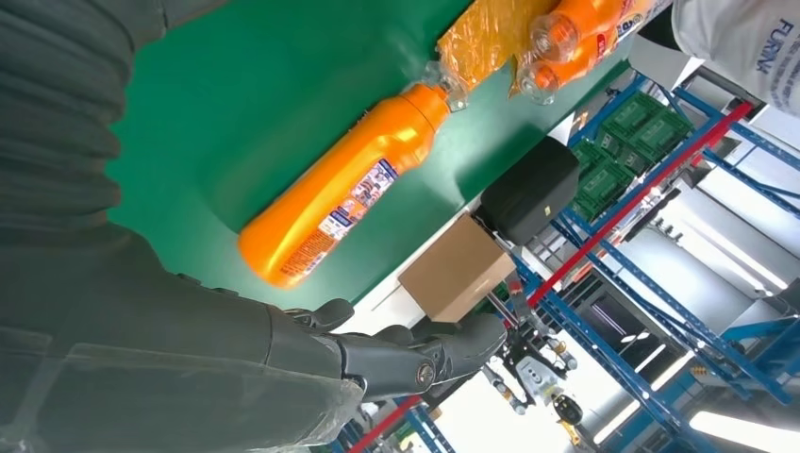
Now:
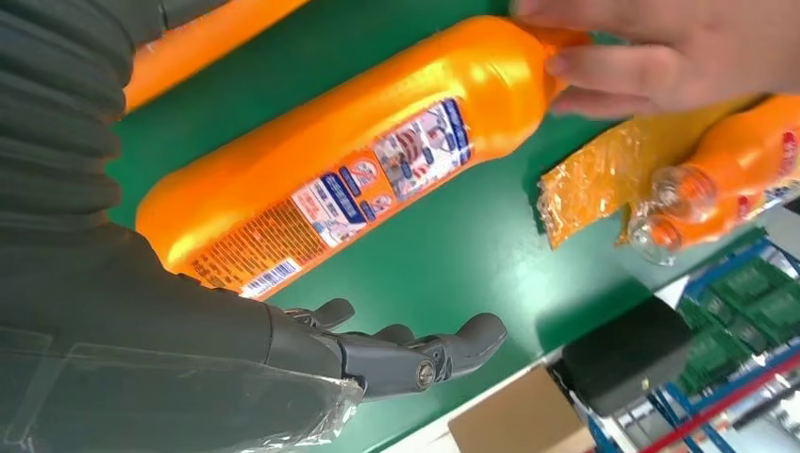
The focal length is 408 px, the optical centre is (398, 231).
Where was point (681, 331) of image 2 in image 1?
[570, 161]
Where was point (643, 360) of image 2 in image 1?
[544, 191]
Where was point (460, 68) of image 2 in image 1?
out of view
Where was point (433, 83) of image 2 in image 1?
out of view
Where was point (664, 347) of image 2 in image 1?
[558, 177]
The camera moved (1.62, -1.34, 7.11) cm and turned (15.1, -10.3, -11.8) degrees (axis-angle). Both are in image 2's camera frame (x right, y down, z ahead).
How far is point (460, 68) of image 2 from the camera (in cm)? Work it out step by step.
In image 1: out of view, so can't triangulate
Estimated depth ≈ 21.4 cm
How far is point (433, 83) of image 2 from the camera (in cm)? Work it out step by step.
In image 1: out of view, so can't triangulate
Estimated depth ≈ 21.3 cm
